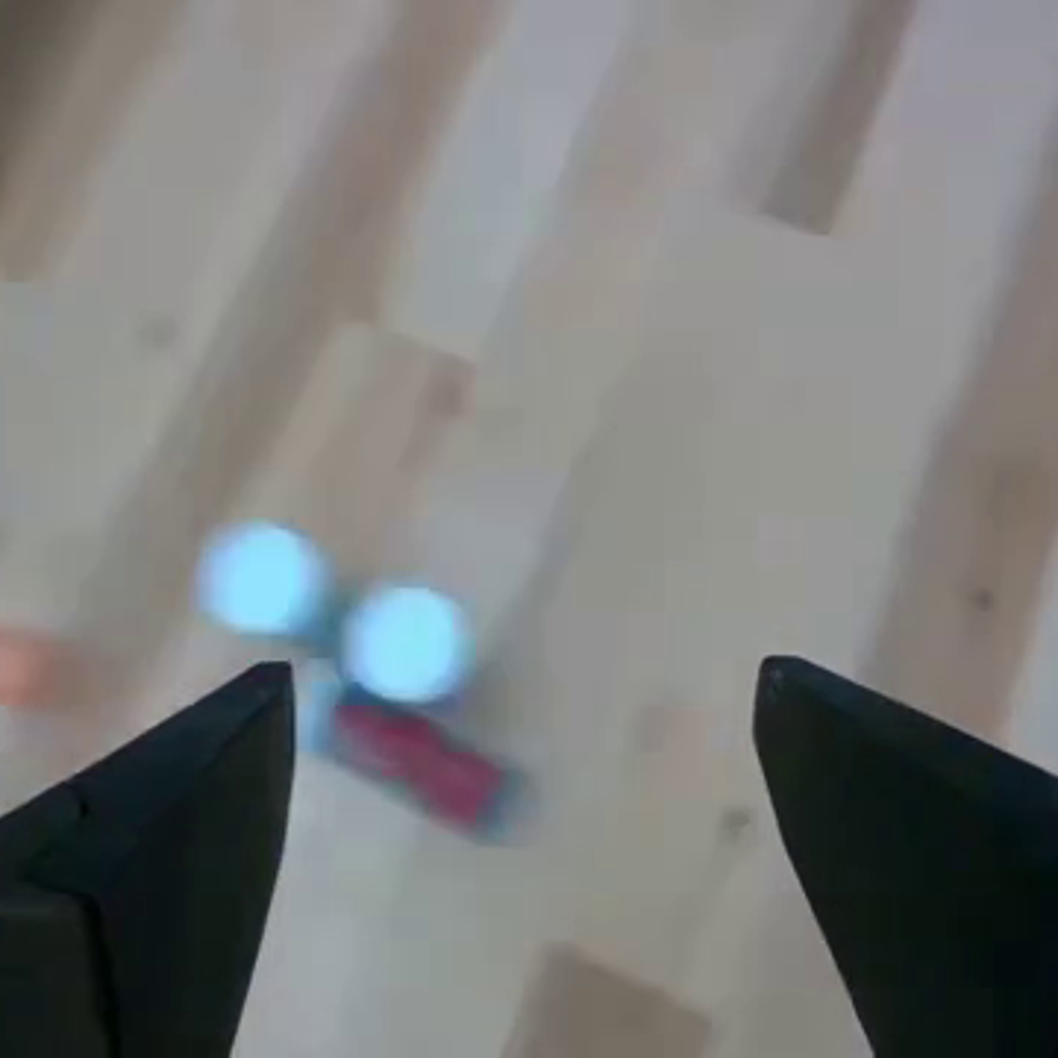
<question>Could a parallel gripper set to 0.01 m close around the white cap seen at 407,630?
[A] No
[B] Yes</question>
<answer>A</answer>
